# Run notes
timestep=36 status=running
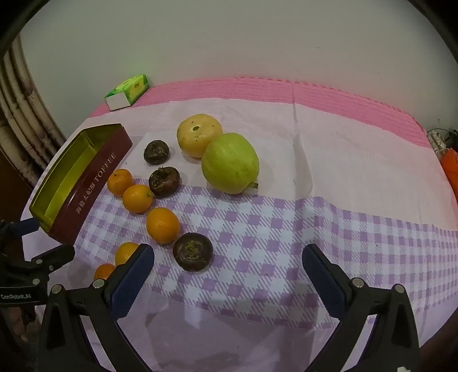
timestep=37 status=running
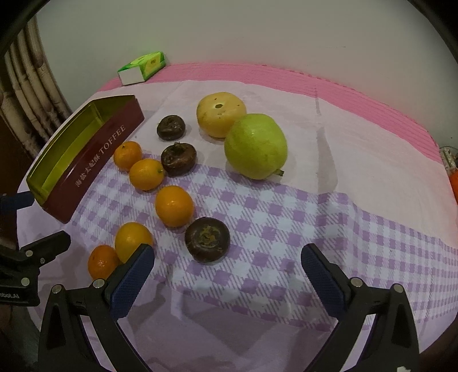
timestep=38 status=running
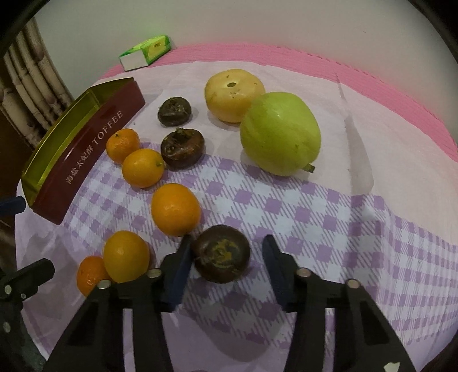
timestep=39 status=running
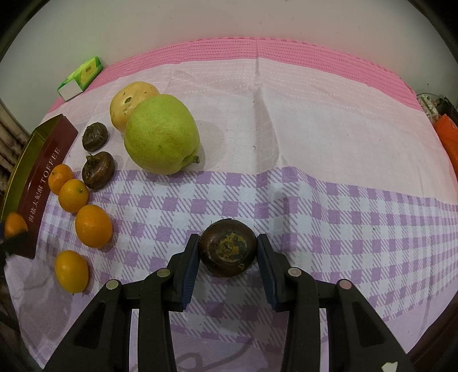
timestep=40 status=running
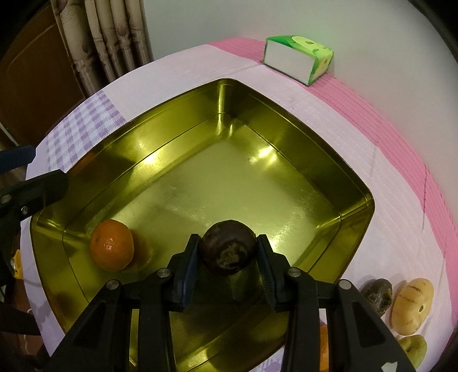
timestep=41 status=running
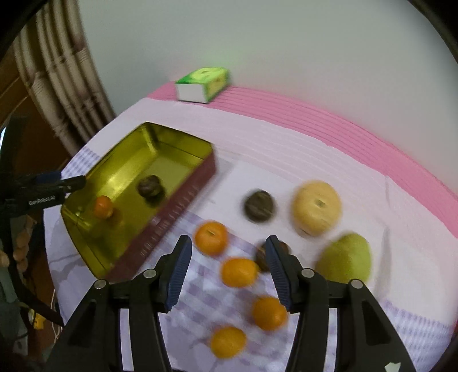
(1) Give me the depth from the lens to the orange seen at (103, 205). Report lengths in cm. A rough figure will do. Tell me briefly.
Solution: Close to 22 cm.
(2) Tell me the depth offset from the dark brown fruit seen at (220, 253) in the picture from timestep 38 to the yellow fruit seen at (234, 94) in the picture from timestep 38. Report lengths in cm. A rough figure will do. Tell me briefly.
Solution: 4 cm, approximately.
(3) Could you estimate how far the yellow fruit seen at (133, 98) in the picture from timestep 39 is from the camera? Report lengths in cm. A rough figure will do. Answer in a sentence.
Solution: It's 15 cm away.
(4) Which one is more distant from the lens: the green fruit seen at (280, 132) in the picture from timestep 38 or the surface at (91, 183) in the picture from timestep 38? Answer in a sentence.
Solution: My answer is the surface at (91, 183) in the picture from timestep 38.
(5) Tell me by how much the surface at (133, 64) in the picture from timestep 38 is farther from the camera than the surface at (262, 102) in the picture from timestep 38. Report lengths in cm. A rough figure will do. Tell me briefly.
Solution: 22 cm, approximately.
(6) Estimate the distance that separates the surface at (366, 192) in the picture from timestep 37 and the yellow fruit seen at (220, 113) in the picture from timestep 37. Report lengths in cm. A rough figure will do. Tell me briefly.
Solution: ~21 cm
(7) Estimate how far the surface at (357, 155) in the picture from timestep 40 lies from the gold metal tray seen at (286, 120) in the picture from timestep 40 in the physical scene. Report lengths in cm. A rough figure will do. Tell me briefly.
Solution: Approximately 13 cm.
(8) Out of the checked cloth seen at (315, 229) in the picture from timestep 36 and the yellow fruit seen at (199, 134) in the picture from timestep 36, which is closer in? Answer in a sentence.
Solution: The checked cloth is closer to the camera.
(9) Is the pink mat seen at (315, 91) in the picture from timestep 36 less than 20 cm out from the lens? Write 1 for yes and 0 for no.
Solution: 0
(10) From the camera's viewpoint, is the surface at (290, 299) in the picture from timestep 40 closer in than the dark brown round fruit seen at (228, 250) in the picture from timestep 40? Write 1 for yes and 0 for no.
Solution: 1
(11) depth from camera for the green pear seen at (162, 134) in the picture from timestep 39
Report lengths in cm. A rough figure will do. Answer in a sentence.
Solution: Its depth is about 11 cm.
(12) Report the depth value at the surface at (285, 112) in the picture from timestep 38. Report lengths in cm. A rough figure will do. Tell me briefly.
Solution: Estimated at 10 cm.
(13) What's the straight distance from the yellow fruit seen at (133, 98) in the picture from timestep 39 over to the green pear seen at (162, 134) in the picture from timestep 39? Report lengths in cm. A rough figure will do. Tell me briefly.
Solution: Around 9 cm, point to point.
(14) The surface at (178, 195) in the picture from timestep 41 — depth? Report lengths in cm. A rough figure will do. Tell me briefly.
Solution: Close to 21 cm.
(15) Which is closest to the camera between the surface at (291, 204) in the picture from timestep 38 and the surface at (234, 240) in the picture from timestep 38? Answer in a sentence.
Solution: The surface at (234, 240) in the picture from timestep 38 is nearer.
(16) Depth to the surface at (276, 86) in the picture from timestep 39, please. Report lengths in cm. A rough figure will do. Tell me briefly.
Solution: 20 cm.
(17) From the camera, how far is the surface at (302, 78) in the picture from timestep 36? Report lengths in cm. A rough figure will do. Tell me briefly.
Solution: Depth: 38 cm.
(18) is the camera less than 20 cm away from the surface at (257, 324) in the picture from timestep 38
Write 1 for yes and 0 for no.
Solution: 1
